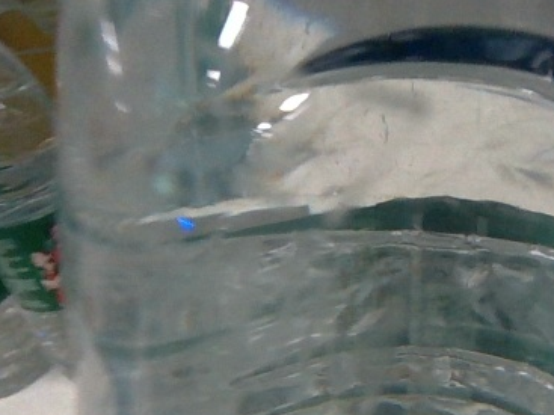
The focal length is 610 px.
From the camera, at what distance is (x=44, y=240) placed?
1.047 feet

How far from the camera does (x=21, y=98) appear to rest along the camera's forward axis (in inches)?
12.02

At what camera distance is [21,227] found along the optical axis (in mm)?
314

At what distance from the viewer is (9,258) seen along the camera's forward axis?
0.322 metres

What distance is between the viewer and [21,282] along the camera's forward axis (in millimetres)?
331

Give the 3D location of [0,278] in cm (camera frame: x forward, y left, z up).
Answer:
(34.2, 14.4, -3.9)

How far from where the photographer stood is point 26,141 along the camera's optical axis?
30.7 centimetres

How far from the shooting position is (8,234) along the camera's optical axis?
316mm

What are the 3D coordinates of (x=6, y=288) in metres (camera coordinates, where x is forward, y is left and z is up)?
(0.364, 0.151, -0.047)

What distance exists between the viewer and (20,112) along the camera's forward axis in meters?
0.305

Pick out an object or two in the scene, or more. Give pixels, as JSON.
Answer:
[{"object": "clear ribbed bottle wall", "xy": [450, 356]}]
